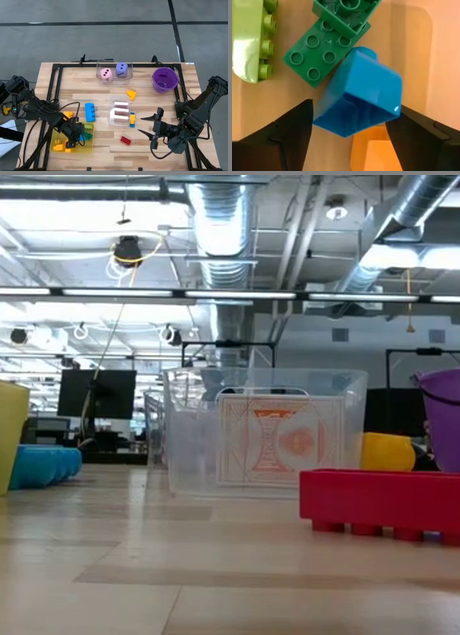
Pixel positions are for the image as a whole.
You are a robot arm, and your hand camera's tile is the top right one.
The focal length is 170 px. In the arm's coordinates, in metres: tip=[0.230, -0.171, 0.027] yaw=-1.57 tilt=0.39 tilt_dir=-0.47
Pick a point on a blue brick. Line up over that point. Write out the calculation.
Blue brick: pixel (359, 94)
Going straight down, the gripper lands at: (346, 105)
Gap right in the image ≈ -0.004 m
Gap up in the image ≈ 0.012 m
Image right, in the arm's axes = (cos(yaw), sin(yaw)) = (cos(-1.57), sin(-1.57)) = (0.001, -1.000)
Image up, in the arm's axes = (-sin(yaw), cos(yaw)) = (1.000, 0.001)
Move = gap right × image right + gap up × image up = -0.004 × (0.001, -1.000) + 0.012 × (1.000, 0.001) = (0.012, 0.004) m
Goal = tip + move = (0.230, -0.171) + (0.012, 0.004) = (0.242, -0.167) m
Distance to move = √(0.012² + 0.004²) = 0.013 m
Lined up before moving (within 0.02 m)? 0.013 < 0.02, so yes
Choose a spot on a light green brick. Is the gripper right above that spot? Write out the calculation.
Light green brick: pixel (249, 33)
Going straight down, the gripper lands at: (346, 105)
Gap right in the image ≈ -0.063 m
Gap up in the image ≈ 0.047 m
Image right, in the arm's axes = (cos(yaw), sin(yaw)) = (cos(-1.57), sin(-1.57)) = (0.001, -1.000)
Image up, in the arm's axes = (-sin(yaw), cos(yaw)) = (1.000, 0.001)
Move = gap right × image right + gap up × image up = -0.063 × (0.001, -1.000) + 0.047 × (1.000, 0.001) = (0.047, 0.063) m
Goal = tip + move = (0.230, -0.171) + (0.047, 0.063) = (0.277, -0.108) m
Distance to move = √(0.047² + 0.063²) = 0.079 m
Lined up (within 0.02 m)? 0.079 ≥ 0.02, so no
